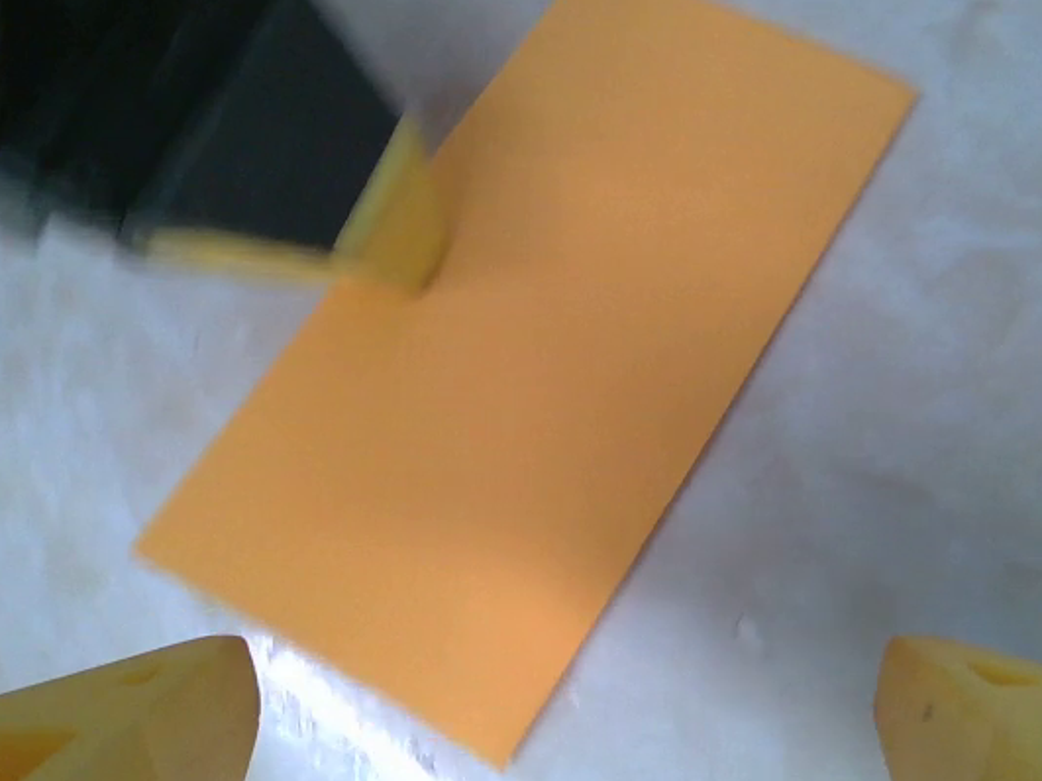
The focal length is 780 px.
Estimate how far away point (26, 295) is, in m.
0.249
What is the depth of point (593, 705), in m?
0.182
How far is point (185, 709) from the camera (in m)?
0.078
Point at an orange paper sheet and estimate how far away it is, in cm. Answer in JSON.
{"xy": [434, 493], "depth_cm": 20.3}
